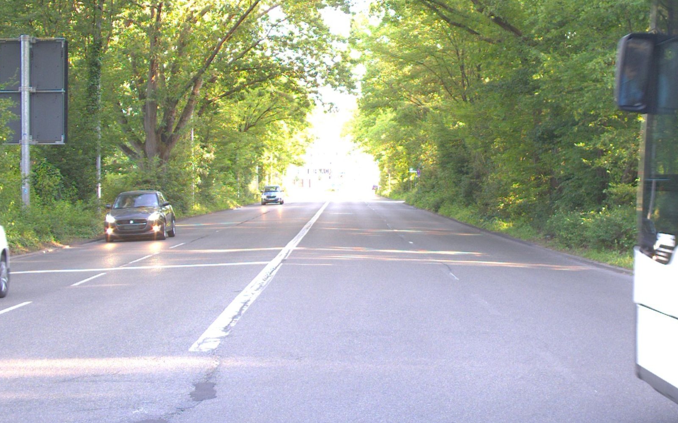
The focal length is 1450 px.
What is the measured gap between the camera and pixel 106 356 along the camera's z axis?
42.3 feet

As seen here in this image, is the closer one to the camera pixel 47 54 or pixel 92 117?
pixel 47 54

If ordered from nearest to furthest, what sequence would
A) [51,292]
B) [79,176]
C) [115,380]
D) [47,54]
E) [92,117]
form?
[115,380]
[51,292]
[47,54]
[79,176]
[92,117]

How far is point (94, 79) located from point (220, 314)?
33516 millimetres

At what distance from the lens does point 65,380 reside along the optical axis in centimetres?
1126

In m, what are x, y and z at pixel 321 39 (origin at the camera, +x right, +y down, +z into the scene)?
(-0.92, -9.33, 78.63)

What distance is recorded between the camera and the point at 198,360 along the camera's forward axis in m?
12.2

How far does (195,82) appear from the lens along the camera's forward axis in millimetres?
66895

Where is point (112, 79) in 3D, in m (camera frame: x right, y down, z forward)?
(-7.95, -4.60, 50.89)

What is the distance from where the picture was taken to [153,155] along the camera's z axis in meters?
68.6

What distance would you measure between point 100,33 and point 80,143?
3.82 m

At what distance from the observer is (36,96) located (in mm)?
41310

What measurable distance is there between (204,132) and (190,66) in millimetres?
9545

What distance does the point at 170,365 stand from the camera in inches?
465

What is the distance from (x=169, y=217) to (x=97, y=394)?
32089 millimetres

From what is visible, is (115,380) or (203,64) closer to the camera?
(115,380)

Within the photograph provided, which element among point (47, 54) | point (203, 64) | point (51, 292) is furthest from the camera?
point (203, 64)

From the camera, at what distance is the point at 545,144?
44318 mm

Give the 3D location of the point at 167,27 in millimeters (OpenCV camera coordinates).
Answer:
(-7638, -8148, 64421)

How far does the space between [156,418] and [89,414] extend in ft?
2.03

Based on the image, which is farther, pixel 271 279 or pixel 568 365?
pixel 271 279

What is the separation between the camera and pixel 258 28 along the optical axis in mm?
65621

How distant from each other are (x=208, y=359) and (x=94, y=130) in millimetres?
36939
